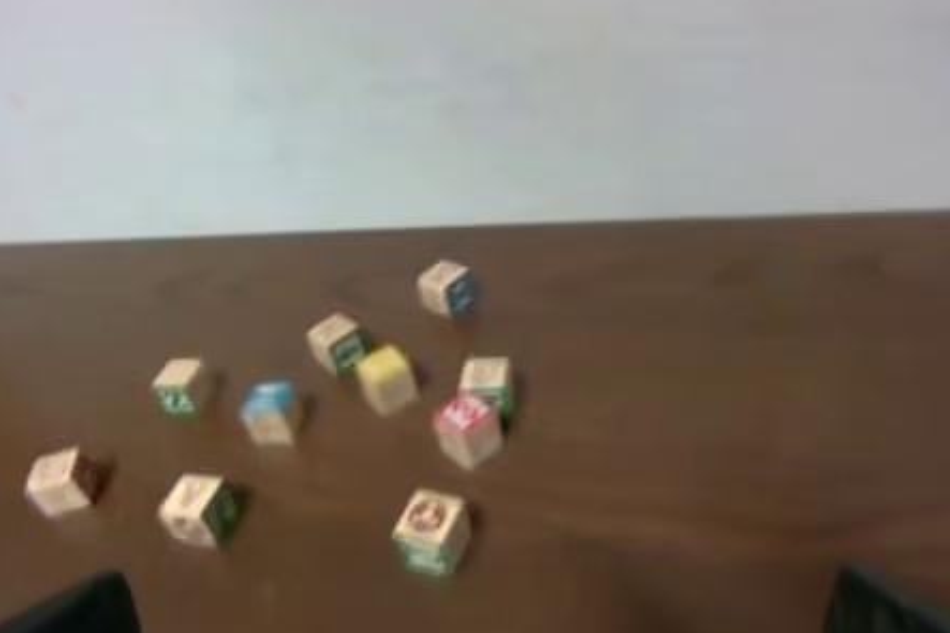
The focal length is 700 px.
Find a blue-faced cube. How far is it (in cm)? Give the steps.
Position in the image: (447, 288)
Edge pixels: (419, 288), (477, 288)
Apparent size = 477 − 419 = 58 px
Actual size ≈ 4.6 cm
Depth = focal length × actual size ÷ apparent size = 700 × 4.6 ÷ 58 = 55.5 cm
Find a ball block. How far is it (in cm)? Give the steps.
Position in the image: (466, 417)
Edge pixels: (449, 402), (487, 459)
Apparent size = √((487 − 449)² + (459 − 402)²) = 69 px
Actual size ≈ 4.3 cm
Depth = focal length × actual size ÷ apparent size = 700 × 4.3 ÷ 69 = 43.6 cm
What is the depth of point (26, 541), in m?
0.455
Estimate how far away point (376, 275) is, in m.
0.627
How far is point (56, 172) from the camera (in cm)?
75.9
